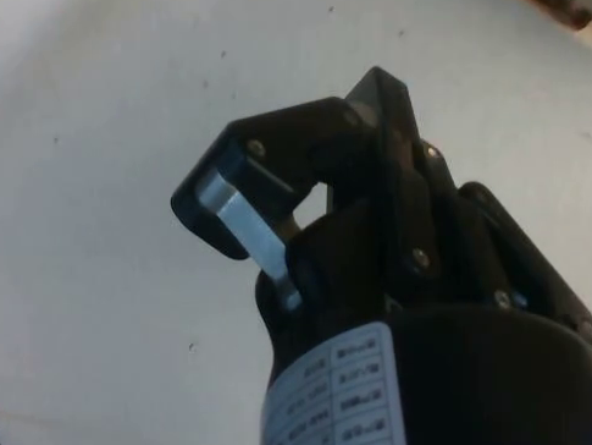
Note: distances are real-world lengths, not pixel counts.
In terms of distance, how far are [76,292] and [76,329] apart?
0.042 m

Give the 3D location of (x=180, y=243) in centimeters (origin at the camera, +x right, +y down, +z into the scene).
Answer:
(-8.8, 1.6, 56.0)

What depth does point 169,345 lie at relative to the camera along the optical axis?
628 millimetres

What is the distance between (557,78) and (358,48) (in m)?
0.125

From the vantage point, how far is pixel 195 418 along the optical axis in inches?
27.00

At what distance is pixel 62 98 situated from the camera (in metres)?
0.488

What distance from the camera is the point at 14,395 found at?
0.678 meters

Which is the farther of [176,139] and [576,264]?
[576,264]

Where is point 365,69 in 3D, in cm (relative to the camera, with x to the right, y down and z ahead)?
(4.4, -9.6, 46.6)

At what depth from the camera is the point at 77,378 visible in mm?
659

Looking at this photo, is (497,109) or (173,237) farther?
(173,237)

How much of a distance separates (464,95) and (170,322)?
0.980 ft

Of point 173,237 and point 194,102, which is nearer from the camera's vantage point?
point 194,102

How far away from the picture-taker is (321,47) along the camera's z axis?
0.458 metres

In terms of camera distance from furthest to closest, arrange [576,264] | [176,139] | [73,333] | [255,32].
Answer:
1. [73,333]
2. [576,264]
3. [176,139]
4. [255,32]

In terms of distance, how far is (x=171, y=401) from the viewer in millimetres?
673

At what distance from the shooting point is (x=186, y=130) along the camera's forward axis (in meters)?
0.499

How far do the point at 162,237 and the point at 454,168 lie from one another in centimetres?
21.9

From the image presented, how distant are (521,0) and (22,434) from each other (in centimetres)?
58.5

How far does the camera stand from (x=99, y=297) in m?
0.597

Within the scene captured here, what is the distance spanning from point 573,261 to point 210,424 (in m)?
0.352

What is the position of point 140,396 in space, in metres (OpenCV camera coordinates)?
(-0.140, 0.157, 0.670)

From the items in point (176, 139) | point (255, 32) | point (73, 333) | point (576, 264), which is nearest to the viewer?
point (255, 32)
